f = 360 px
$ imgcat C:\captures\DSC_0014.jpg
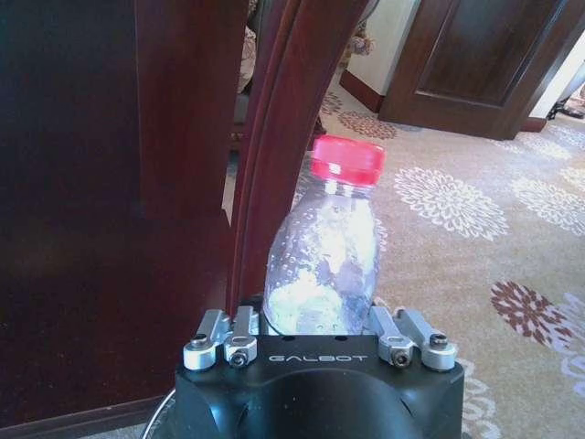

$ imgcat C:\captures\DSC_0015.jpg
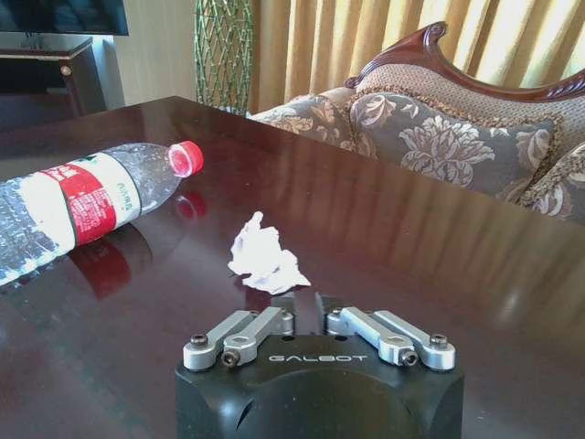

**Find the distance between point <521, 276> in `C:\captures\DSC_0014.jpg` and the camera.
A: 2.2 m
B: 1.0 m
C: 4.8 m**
B

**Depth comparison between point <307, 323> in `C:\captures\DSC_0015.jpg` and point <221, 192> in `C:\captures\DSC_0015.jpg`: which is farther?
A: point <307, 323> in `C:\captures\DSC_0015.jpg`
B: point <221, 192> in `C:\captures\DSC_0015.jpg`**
B

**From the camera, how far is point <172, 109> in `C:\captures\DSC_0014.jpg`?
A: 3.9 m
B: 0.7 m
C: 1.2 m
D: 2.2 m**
B

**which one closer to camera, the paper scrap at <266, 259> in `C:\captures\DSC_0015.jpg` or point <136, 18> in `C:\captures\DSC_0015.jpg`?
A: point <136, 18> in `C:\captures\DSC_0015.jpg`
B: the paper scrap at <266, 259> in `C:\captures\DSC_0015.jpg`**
B

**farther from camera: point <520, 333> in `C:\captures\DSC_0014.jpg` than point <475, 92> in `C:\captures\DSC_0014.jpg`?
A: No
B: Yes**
A

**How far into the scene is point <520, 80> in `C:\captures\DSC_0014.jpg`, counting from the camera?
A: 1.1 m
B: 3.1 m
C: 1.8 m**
C

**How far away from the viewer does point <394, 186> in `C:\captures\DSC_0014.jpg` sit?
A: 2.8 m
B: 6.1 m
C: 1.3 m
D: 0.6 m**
C

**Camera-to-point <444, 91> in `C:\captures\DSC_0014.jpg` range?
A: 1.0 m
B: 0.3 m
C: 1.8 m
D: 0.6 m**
C

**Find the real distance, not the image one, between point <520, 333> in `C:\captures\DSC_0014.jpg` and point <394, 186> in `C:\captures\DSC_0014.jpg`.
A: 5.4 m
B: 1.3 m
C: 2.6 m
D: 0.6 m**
D

